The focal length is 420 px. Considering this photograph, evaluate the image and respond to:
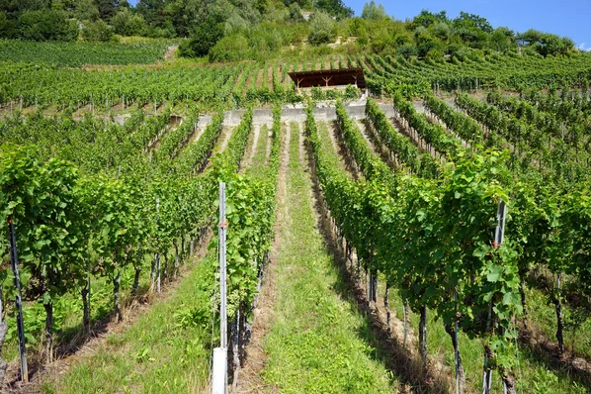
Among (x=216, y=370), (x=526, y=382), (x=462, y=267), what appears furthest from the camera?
(x=526, y=382)

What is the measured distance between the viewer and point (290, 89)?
44.9 meters

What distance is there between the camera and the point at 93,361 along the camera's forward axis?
19.1ft

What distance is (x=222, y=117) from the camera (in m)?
36.4

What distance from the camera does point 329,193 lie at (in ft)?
55.2

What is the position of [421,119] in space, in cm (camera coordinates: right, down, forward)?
(879, -541, 2912)

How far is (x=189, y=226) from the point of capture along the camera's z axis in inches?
505

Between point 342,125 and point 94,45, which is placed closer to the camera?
point 342,125

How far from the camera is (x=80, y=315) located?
7.94 m

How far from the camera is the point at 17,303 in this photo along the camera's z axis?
5289mm

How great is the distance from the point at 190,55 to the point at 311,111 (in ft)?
147

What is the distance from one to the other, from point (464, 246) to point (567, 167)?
771 inches

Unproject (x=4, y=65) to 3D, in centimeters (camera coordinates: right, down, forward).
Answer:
(-3679, -1655, 5278)

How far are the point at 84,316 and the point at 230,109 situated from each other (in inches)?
1382

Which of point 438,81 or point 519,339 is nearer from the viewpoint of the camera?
point 519,339

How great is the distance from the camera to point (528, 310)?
906 centimetres

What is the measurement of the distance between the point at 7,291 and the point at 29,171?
4.97 ft

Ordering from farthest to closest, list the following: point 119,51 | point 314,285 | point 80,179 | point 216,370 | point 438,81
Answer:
point 119,51 > point 438,81 > point 314,285 > point 80,179 > point 216,370

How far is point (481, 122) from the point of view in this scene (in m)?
30.9

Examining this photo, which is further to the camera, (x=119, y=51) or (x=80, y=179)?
(x=119, y=51)

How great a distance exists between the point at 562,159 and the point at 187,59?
61940 millimetres

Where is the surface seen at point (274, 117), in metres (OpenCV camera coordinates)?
(-1.85, -6.94, 36.44)

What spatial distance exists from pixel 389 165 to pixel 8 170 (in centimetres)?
2325
